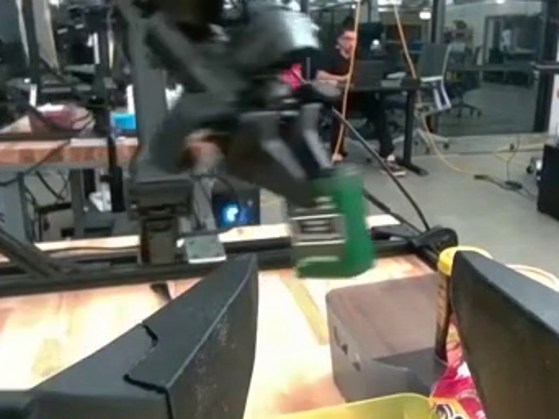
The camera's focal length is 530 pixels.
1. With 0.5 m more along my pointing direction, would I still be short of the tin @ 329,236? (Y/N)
N
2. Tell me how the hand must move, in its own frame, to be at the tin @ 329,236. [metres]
Left: 0.002 m, down: 0.110 m, forward: 0.255 m
